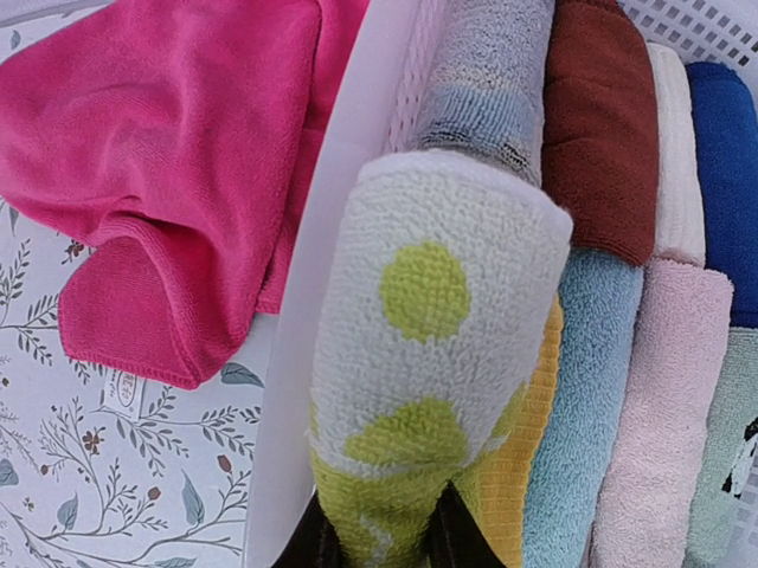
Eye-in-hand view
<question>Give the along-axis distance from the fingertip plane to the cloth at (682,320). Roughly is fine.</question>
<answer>5 centimetres.</answer>
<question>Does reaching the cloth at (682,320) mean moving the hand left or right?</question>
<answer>Right.</answer>
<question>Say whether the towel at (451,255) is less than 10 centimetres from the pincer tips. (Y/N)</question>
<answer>Y.</answer>
